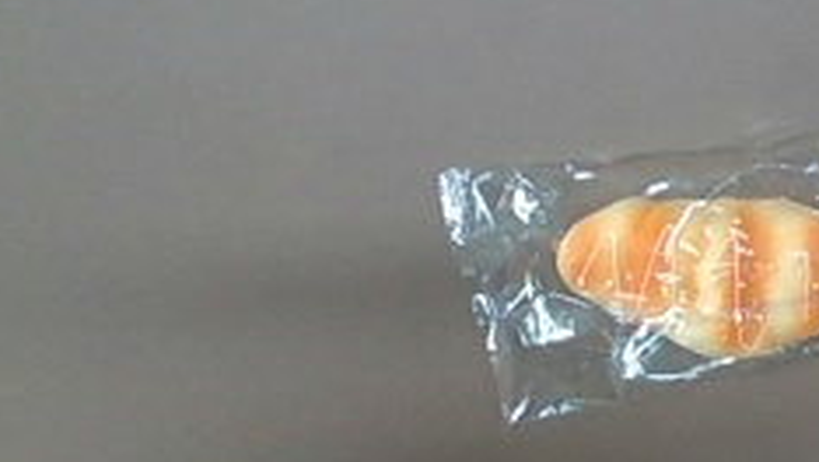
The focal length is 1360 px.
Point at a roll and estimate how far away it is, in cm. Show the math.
Pixel: (729, 271)
Endpoints: (729, 197), (729, 358)
Size in pixels = 358 − 197 = 161 px
Real size ≈ 6.2 cm
Distance = focal length × real size ÷ size in pixels = 1360 × 6.2 ÷ 161 = 52.4 cm
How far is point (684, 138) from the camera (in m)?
0.543
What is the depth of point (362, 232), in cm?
55.0
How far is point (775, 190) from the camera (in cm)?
53.5
